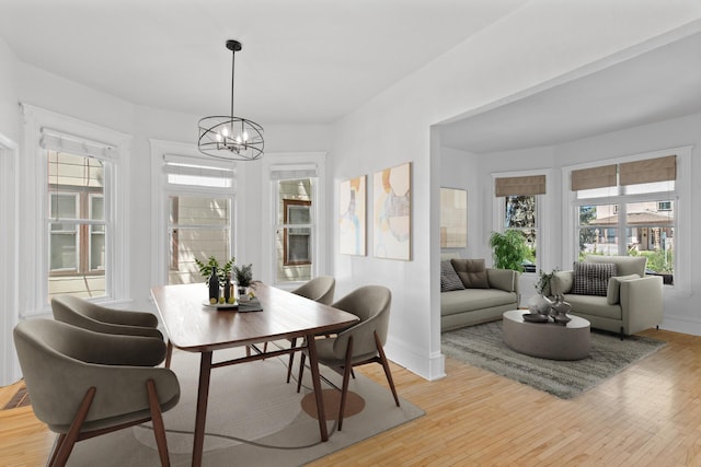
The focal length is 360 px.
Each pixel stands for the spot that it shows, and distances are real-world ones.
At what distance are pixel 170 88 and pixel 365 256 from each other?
2779 millimetres

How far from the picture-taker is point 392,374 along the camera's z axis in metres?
3.38

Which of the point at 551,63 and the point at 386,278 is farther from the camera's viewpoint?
the point at 386,278

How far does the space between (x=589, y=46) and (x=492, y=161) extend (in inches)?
186

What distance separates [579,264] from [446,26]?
4.02 meters

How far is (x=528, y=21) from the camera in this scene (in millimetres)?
2404

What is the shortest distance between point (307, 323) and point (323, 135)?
11.2 feet

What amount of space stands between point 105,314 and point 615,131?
22.0 ft

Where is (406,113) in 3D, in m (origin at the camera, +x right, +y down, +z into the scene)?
(0.55, -1.17, 3.55)

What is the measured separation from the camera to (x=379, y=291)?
296 cm

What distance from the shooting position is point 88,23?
8.73 feet

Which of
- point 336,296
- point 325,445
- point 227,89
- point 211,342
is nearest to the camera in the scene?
point 211,342

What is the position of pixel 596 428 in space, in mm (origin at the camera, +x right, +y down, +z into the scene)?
(1637, 1298, 2424)

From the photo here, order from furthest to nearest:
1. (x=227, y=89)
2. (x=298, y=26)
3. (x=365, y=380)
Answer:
(x=227, y=89) → (x=365, y=380) → (x=298, y=26)

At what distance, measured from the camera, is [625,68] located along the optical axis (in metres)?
3.28

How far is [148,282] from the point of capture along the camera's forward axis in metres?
4.41

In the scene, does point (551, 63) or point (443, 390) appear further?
point (443, 390)

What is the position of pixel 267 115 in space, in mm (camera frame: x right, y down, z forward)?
(-1058, -1514, 4660)

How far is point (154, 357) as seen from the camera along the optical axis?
2.43 meters

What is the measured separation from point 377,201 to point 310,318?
6.43ft

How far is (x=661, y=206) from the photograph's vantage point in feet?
16.6

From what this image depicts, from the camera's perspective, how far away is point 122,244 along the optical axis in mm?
4168

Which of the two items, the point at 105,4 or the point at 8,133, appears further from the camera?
the point at 8,133
